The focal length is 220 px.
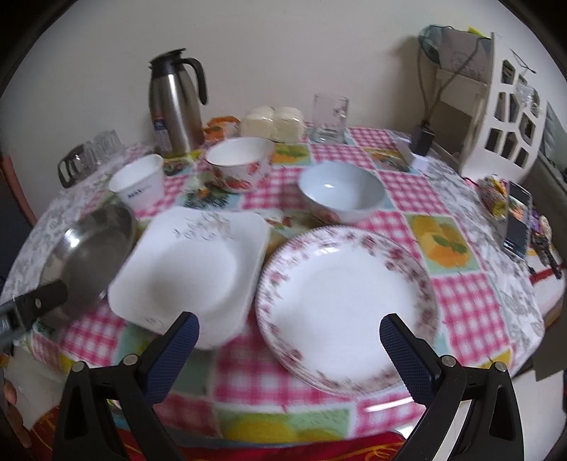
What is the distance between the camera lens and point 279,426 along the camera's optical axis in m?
0.135

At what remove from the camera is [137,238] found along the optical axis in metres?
0.272

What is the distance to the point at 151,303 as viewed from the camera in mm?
199

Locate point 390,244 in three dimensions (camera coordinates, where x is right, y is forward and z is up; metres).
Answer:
(0.117, 0.228, 0.006)

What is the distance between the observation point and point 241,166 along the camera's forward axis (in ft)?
0.902

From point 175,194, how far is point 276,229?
0.203m

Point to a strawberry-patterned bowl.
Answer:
[241,163]

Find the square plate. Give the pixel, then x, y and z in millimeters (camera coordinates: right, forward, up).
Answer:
(191, 262), at (-112, 237, -15)

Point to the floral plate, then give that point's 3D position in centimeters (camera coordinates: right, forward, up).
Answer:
(340, 305), at (5.2, 20.4, -5.5)

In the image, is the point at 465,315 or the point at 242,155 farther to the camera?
the point at 242,155

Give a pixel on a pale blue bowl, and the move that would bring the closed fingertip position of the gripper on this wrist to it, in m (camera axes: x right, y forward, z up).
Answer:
[340, 192], offset (0.075, 0.168, 0.119)

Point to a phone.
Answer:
[517, 220]

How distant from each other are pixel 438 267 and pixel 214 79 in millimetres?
697

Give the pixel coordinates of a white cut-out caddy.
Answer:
(503,117)

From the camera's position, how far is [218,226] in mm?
262

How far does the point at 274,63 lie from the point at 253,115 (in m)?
0.234

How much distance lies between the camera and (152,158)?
327 millimetres

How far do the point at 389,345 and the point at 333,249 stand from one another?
0.160 metres

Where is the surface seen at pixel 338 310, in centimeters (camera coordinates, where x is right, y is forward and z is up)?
(5.0, 20.1, -5.8)

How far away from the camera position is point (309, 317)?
0.645 feet

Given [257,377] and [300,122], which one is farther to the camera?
[300,122]

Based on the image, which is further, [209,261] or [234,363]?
[209,261]

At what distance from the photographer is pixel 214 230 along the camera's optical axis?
0.263m
